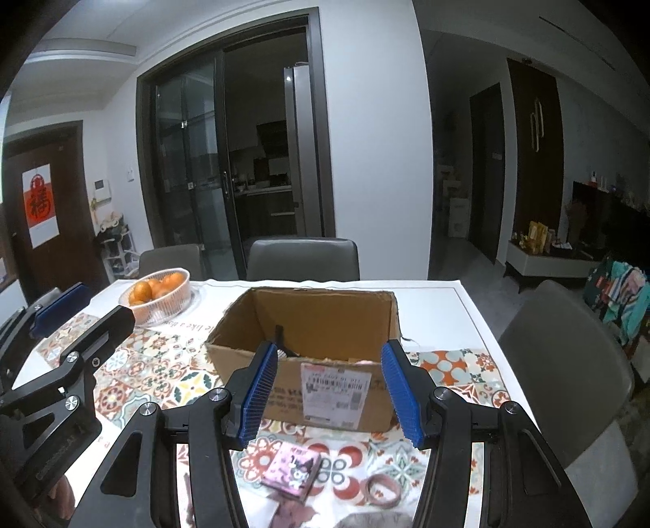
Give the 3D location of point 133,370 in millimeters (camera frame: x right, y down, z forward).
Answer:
(-431, 200, 401)

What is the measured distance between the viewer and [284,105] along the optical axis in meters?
2.834

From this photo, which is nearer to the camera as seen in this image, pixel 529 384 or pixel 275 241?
pixel 529 384

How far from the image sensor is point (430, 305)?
572mm

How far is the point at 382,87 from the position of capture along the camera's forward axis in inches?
41.55

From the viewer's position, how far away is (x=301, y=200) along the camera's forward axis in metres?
1.656

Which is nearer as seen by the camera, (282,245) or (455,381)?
(455,381)

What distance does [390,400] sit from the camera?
0.830ft

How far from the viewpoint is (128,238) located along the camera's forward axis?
1.684 metres

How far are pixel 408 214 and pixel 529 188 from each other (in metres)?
1.561

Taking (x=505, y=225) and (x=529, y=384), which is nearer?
(x=529, y=384)

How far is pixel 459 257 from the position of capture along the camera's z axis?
2620 mm

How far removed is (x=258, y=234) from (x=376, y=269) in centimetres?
251.0

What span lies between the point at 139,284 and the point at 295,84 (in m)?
1.513

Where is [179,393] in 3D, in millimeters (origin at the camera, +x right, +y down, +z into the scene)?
(-270, 206, 363)

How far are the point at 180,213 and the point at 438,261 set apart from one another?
2.561 m

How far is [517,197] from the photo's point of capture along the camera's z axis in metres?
1.768

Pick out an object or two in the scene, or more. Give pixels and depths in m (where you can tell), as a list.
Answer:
- table (438, 300): 0.585 m
- small pink packet (290, 471): 0.228 m
- pink band (382, 489)
- open cardboard box (325, 366): 0.240 m
